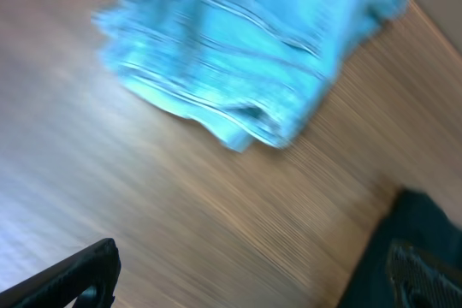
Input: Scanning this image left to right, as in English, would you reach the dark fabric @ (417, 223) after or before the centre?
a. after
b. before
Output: a. after
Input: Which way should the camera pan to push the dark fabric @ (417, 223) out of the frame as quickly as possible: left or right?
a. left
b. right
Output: a. left
